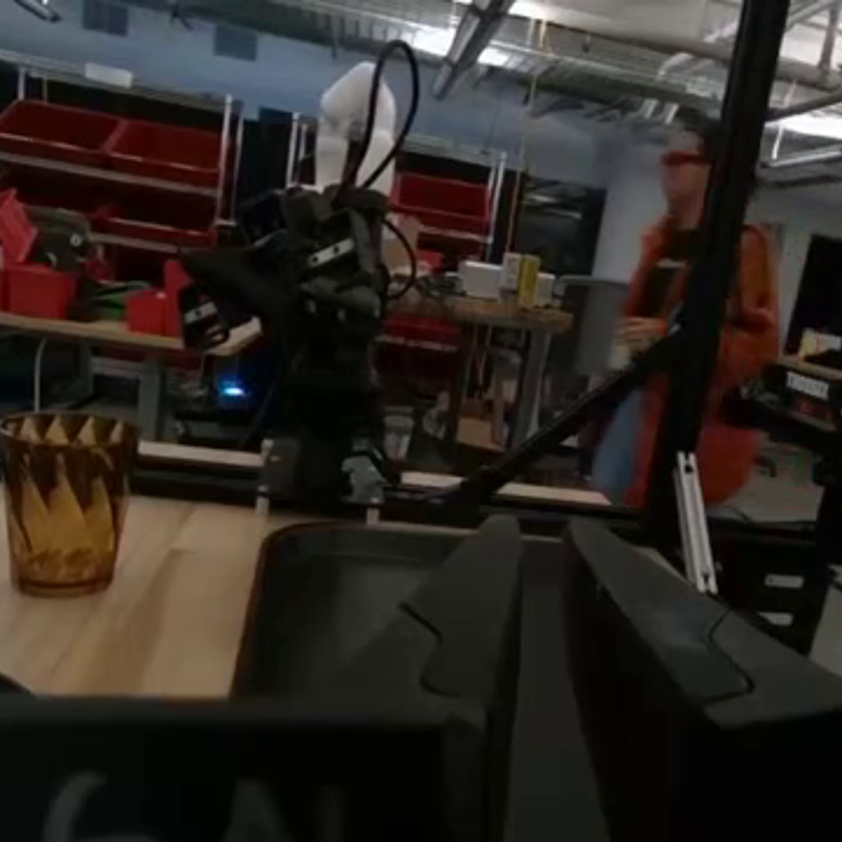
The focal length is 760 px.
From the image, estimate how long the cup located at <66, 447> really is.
Probably 12.5 centimeters.

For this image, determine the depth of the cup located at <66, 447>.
Approximately 49.3 centimeters.

